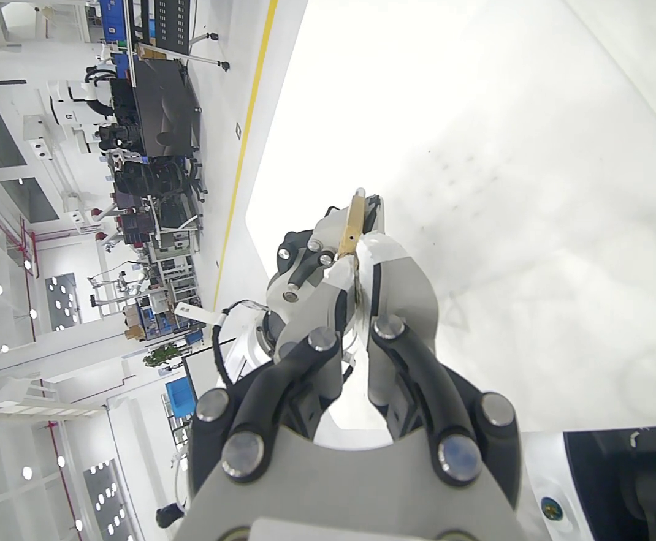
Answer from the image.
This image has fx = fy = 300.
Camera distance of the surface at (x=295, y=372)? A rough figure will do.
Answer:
about 4 inches
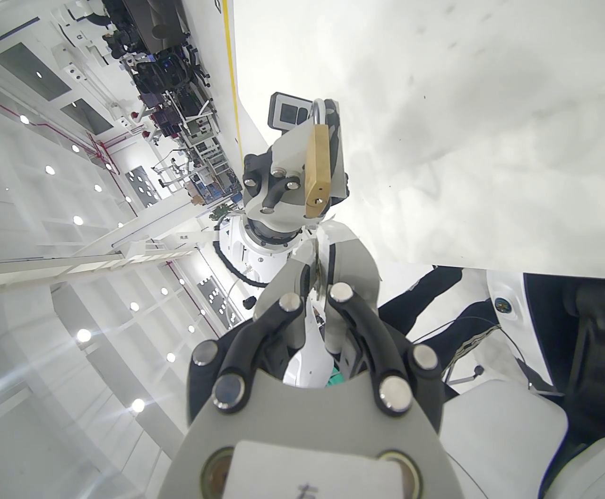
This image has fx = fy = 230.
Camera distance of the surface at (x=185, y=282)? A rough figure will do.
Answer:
about 255 inches
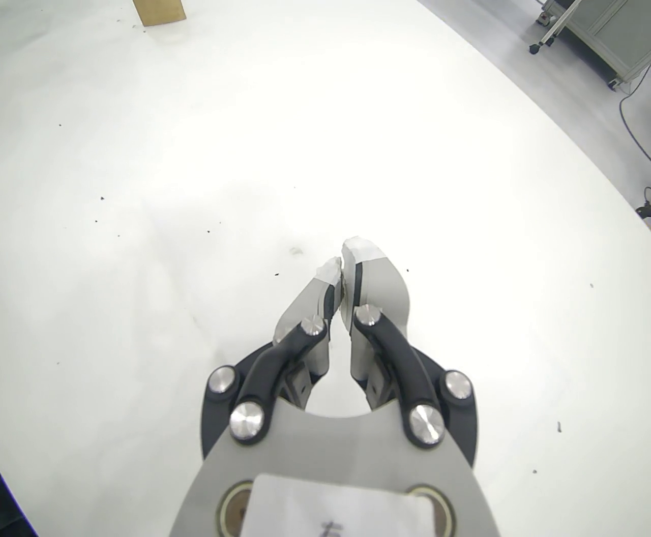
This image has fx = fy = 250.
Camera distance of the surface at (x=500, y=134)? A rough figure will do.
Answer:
about 10 inches
